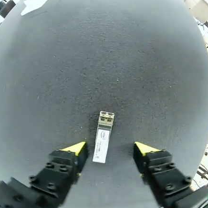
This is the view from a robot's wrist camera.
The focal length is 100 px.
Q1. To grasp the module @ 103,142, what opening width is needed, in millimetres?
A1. 13 mm.

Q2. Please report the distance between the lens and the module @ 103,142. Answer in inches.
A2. 3.7 in.

